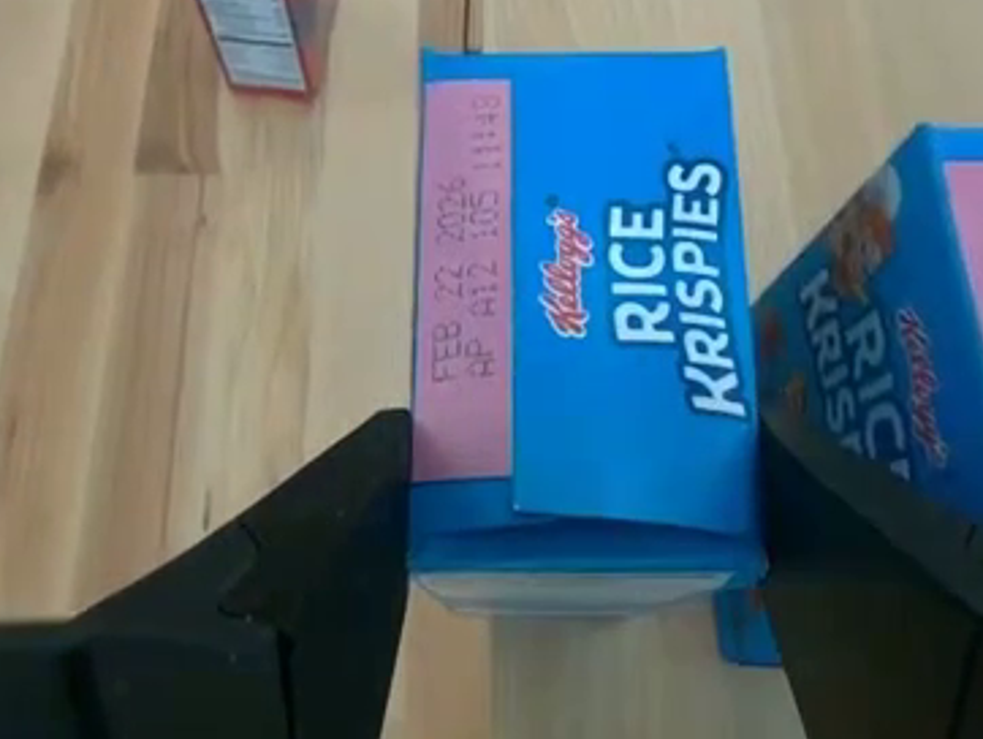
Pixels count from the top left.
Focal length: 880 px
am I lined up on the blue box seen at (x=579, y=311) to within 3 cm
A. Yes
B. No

A. Yes

